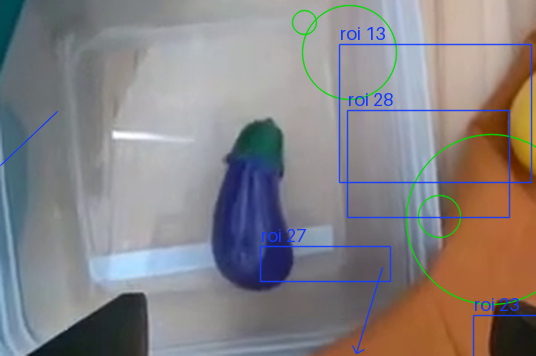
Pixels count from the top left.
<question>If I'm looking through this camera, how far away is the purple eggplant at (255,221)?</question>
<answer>About 0.273 metres</answer>
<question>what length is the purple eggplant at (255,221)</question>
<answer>About 0.069 metres</answer>
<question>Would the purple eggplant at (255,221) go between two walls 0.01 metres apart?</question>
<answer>No</answer>
